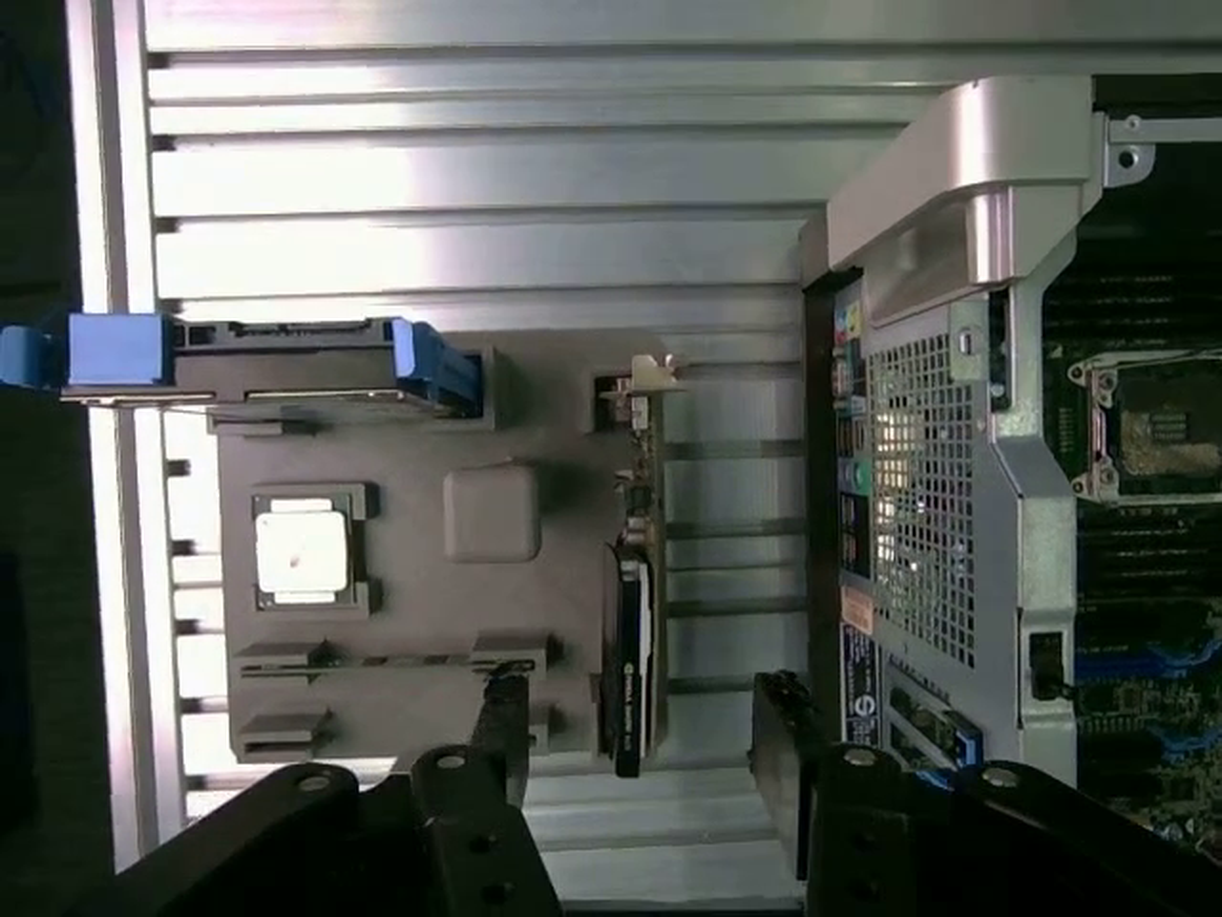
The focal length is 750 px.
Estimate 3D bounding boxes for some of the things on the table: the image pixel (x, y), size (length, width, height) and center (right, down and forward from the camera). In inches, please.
- silver computer case: [955, 235]; [9.1, 1.8, 6.6]; [4.7, 0.3, 11.6] in

